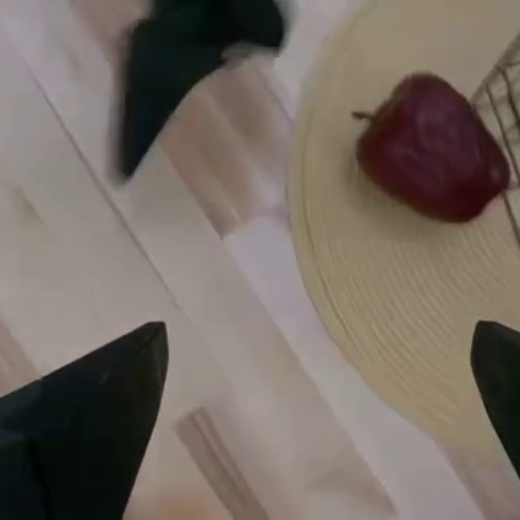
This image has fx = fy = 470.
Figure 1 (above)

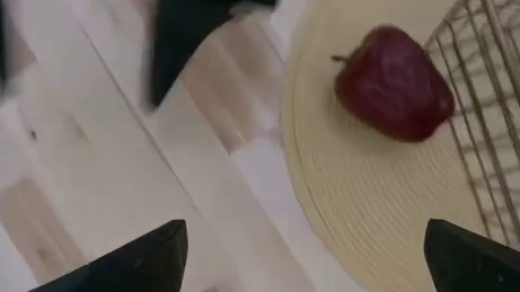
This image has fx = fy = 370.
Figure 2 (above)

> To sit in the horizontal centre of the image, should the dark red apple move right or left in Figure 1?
Left.
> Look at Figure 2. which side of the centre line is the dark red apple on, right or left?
Right.
